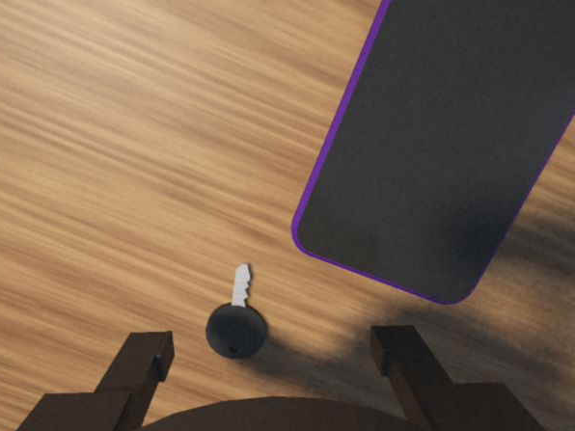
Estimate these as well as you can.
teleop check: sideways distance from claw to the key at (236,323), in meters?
0.014 to the left
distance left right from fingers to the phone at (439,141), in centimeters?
6.0 to the right
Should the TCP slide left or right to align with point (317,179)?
right
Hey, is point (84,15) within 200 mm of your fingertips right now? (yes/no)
Yes
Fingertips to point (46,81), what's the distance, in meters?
0.126
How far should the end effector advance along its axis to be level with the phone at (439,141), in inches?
1.1
